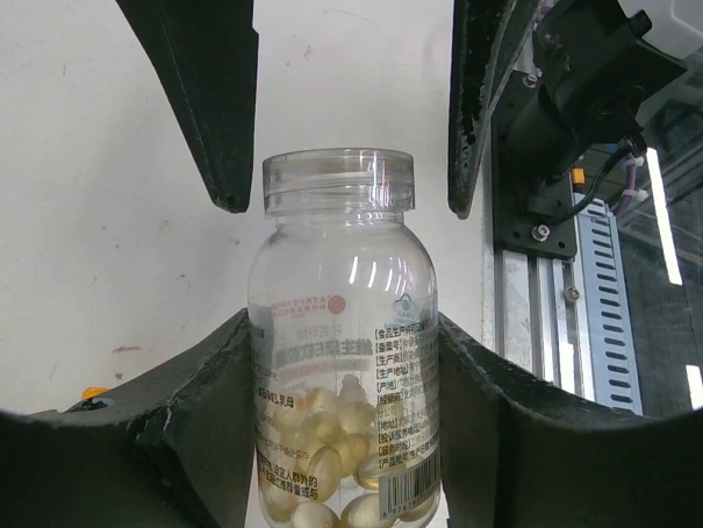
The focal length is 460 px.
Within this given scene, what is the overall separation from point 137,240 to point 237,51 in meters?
0.218

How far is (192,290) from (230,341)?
0.201 m

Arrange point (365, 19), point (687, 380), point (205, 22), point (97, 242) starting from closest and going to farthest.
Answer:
point (205, 22) < point (97, 242) < point (687, 380) < point (365, 19)

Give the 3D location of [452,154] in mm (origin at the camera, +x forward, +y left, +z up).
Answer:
(106, -23, 25)

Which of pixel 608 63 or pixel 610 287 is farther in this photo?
pixel 610 287

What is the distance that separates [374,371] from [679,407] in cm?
34.7

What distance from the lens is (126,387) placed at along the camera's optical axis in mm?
83

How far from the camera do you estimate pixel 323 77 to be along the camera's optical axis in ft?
1.307

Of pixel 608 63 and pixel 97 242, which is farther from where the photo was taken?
pixel 97 242

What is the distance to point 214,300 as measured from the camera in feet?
0.981

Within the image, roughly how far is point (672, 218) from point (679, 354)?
0.134 metres

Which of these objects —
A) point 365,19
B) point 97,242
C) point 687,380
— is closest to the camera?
point 97,242

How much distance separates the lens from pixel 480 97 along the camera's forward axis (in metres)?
0.097

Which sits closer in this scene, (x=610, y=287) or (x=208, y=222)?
(x=208, y=222)

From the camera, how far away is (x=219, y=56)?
11.4 cm

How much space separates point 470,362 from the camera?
98 mm

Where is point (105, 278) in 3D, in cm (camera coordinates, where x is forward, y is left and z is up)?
(29.0, 15.9, -0.9)

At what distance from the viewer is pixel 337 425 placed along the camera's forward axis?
103 mm

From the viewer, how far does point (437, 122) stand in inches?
15.93

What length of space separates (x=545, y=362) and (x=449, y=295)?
0.085 m

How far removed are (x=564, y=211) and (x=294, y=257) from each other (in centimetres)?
33.3

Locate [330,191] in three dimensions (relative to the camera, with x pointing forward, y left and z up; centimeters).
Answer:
(10.3, 0.5, 1.6)

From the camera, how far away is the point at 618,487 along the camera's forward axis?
0.047 metres
